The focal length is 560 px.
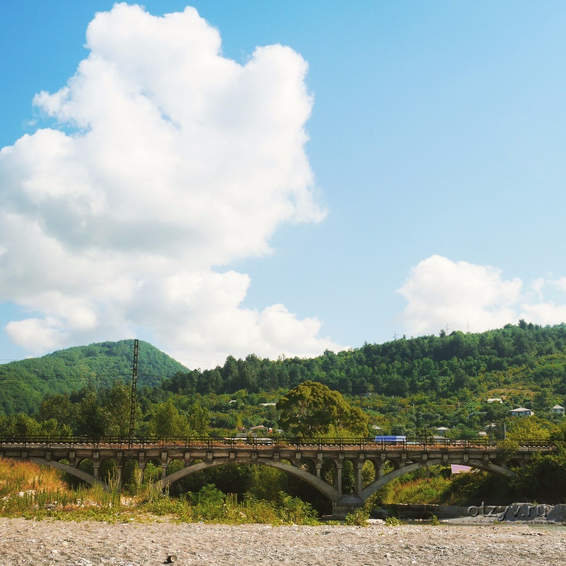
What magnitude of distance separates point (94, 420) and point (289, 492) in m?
32.2

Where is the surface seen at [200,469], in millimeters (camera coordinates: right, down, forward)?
(-7690, 17448, 52594)

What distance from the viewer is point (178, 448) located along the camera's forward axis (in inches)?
2051

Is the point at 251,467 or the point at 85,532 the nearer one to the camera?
the point at 85,532

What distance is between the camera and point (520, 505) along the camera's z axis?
47188mm

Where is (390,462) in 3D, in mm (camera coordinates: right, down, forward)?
(13235, 22083, 69188)

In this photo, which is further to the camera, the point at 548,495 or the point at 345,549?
the point at 548,495

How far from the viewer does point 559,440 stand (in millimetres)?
58312

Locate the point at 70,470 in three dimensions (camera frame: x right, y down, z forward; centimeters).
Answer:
(-1898, 1677, 5022)

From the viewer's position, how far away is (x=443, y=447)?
57.5 m

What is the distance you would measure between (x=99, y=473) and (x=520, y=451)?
140 ft

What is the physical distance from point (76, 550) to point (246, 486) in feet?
141

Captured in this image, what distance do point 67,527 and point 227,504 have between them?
34.8 feet

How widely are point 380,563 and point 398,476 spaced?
38.0 meters

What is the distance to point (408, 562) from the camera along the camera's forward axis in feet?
65.6

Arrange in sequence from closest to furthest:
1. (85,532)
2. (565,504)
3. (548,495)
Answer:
(85,532)
(565,504)
(548,495)

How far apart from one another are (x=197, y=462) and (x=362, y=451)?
1588 cm

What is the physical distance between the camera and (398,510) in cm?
5688

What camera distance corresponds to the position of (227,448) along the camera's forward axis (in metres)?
52.5

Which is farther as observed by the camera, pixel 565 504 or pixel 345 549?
pixel 565 504

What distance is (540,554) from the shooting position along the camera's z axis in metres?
23.1

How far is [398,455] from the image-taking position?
5612 centimetres

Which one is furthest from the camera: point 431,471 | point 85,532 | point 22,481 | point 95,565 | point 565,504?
point 431,471
